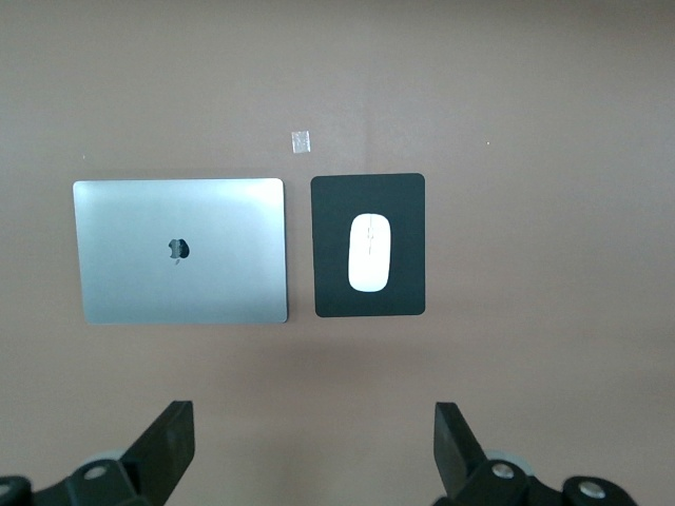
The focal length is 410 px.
(1) The white mouse: how wide? Report lengths in cm.
Solution: 5.8 cm
(2) What's the actual width across the silver laptop? Report lengths in cm.
Solution: 20.8 cm
(3) How far does the white mouse extend at its longest? Report lengths in cm.
Solution: 11.3 cm
(4) Length of the silver laptop? Report lengths in cm.
Solution: 30.2 cm
